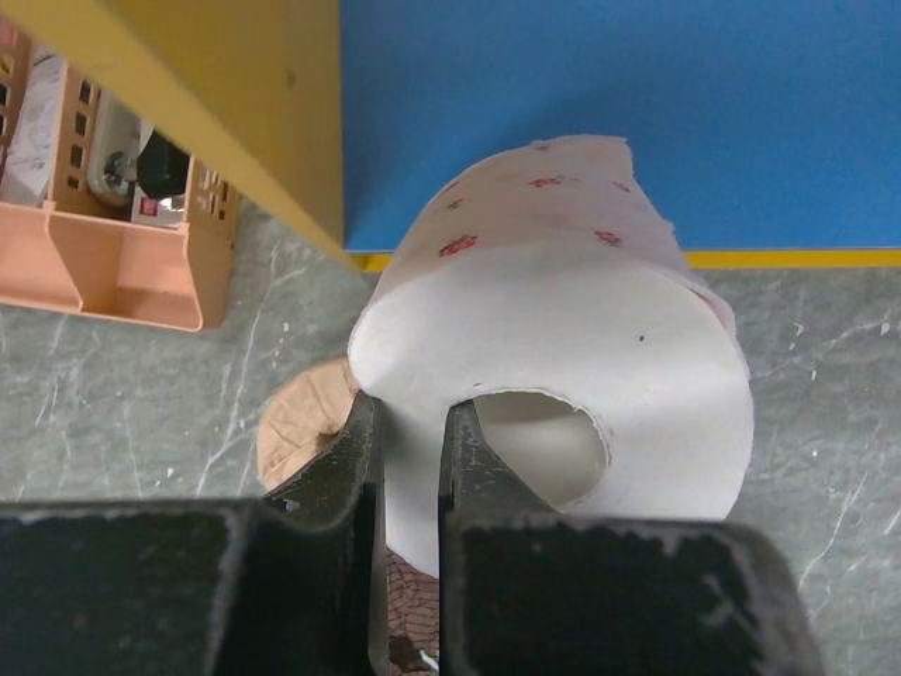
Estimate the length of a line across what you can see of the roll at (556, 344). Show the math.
Actual size ≈ 8.3 cm
Edge pixels: (359, 383), (730, 311)
Apparent size = √((730 - 359)² + (383 - 311)²) = 378 px
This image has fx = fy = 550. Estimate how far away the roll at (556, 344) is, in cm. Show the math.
Depth = focal length × actual size / apparent size = 550 × 8.3 / 378 = 12.1 cm
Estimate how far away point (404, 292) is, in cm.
11.9
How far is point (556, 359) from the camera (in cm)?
12.0
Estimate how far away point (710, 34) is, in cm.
29.5
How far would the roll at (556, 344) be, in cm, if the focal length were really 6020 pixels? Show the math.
Depth = focal length × actual size / apparent size = 6020 × 8.3 / 378 = 132.2 cm
